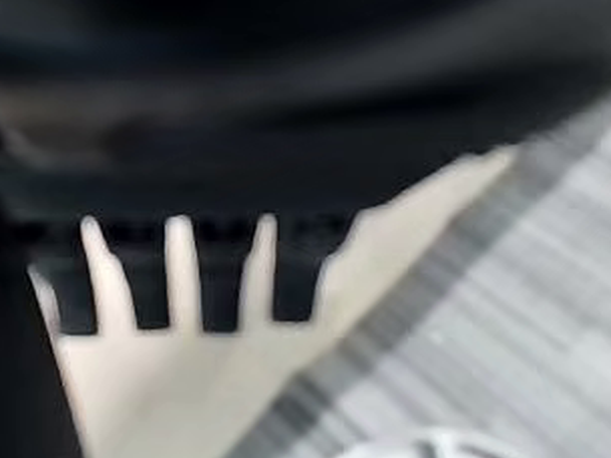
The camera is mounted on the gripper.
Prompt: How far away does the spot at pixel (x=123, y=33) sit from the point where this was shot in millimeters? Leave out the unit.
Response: 51

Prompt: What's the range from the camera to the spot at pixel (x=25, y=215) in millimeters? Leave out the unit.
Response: 68

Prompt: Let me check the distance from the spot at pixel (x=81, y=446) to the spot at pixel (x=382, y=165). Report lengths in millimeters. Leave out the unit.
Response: 52

